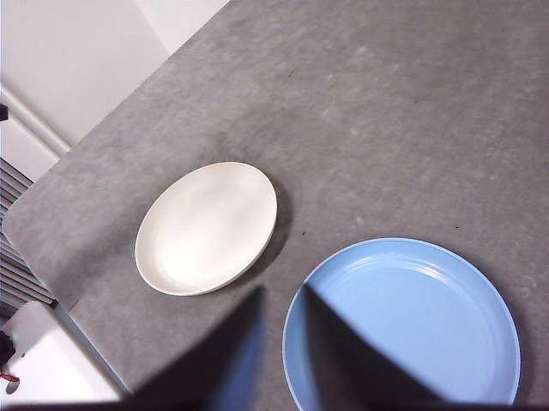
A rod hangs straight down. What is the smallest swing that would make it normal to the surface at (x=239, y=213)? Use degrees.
8
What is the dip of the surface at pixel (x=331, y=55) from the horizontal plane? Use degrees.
0
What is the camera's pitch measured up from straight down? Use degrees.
41
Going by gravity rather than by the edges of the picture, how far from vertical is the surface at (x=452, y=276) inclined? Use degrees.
55
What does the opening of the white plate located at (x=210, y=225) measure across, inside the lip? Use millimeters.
183
